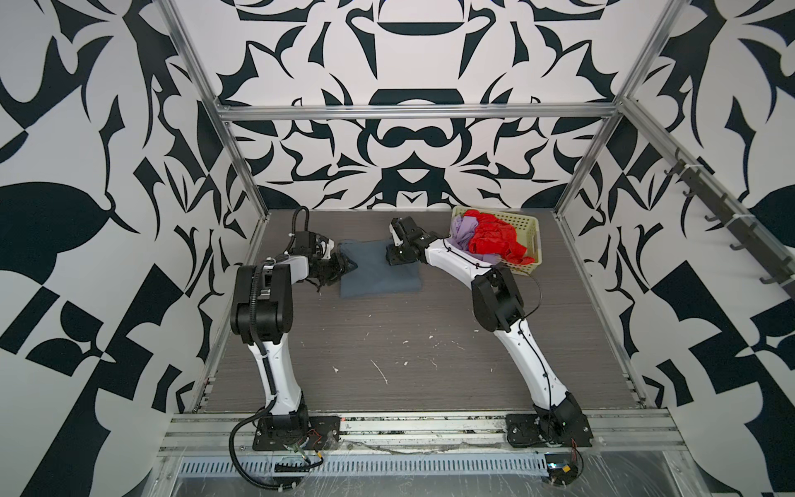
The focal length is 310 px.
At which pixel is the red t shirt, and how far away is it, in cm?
(492, 236), 100.3 cm
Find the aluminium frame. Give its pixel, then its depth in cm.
(205, 432), 76.5 cm
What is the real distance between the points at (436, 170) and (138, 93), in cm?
85.3
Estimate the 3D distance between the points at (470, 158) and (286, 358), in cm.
86.0
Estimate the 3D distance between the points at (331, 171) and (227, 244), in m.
0.43
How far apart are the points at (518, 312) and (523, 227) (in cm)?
55.0
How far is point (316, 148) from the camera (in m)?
1.07
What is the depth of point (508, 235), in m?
1.04
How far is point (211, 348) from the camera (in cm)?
93.7
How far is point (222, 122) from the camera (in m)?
0.96
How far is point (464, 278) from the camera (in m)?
0.71
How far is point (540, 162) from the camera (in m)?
1.12
